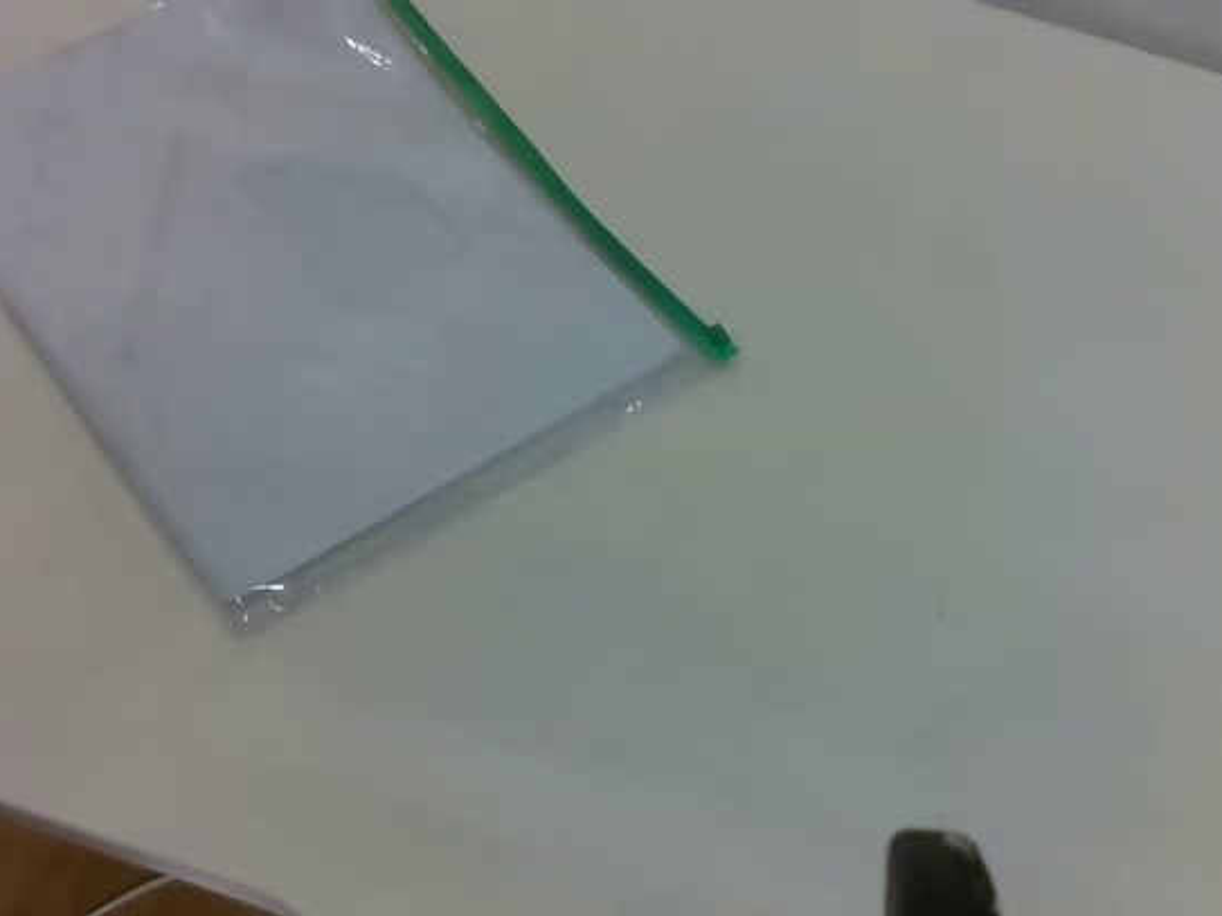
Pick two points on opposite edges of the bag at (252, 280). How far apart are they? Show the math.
Real size ≈ 23.7 cm
Endpoints: (63, 389), (518, 129)
Apparent size = sqrt((518 - 63)^2 + (389 - 129)^2) = 524 px
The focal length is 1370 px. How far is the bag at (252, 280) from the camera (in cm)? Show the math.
Distance from the camera = focal length * real size / apparent size = 1370 * 23.7 / 524 = 62.0 cm
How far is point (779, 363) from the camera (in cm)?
59.7
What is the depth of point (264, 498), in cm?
53.6
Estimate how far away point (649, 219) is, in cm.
63.3
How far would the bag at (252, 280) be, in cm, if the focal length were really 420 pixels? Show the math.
Distance from the camera = focal length * real size / apparent size = 420 * 23.7 / 524 = 19.0 cm
